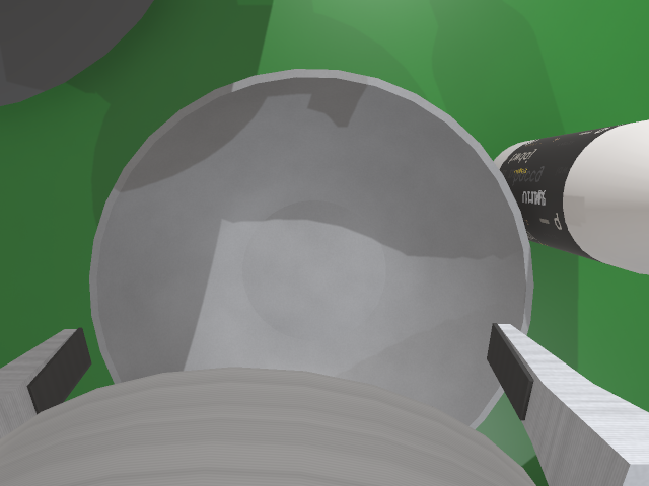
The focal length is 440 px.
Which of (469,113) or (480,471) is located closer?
(480,471)

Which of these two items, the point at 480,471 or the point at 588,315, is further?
the point at 588,315

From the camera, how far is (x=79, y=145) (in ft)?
0.735

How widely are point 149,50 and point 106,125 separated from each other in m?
0.043

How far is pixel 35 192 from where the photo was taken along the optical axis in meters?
0.228

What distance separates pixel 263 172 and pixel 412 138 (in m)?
0.073

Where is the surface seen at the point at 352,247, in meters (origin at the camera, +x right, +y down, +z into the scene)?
(0.014, 0.002, 0.229)

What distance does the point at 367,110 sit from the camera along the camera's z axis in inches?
7.22

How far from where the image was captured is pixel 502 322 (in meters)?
0.191

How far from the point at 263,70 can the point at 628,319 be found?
0.772ft

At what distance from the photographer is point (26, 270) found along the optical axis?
23.4 cm

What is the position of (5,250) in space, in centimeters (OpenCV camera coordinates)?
(-16.8, 0.4, 23.2)

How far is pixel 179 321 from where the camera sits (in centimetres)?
21.4

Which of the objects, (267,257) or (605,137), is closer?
(605,137)

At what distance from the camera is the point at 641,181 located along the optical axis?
0.414ft

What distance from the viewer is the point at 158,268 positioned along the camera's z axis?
0.205 meters

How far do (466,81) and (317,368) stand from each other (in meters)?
0.166
